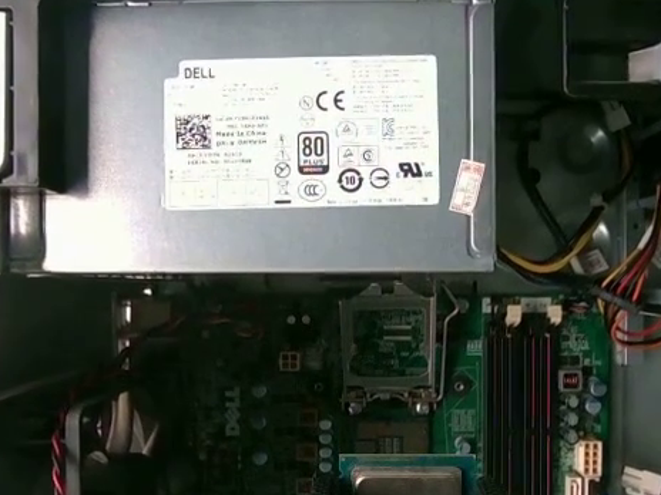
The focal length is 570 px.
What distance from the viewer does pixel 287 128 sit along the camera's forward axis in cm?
16.3

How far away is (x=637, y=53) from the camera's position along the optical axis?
6.37 inches

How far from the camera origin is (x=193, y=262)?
0.534 ft

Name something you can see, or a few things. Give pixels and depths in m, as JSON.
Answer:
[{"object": "power supply label", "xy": [298, 130], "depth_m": 0.163}, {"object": "fan", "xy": [113, 465], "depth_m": 0.198}]

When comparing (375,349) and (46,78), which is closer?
(46,78)

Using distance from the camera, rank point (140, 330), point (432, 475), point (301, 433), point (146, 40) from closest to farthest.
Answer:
point (432, 475) < point (146, 40) < point (140, 330) < point (301, 433)

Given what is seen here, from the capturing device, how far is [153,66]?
0.167m

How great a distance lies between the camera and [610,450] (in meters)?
0.289

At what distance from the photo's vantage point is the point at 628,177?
278 millimetres

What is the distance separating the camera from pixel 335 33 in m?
0.164

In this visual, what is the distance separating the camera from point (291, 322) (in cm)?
30.0

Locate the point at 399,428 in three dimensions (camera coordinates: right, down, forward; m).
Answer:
(0.036, 0.096, 0.290)

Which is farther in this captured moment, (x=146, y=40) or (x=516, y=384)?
(x=516, y=384)

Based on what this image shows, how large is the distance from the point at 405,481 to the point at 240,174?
0.317 ft

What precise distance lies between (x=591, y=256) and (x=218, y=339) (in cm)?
20.7

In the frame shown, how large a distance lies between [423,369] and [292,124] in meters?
0.173

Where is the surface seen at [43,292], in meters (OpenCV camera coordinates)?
(-0.096, 0.015, 0.195)

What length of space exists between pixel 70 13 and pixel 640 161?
0.267 metres
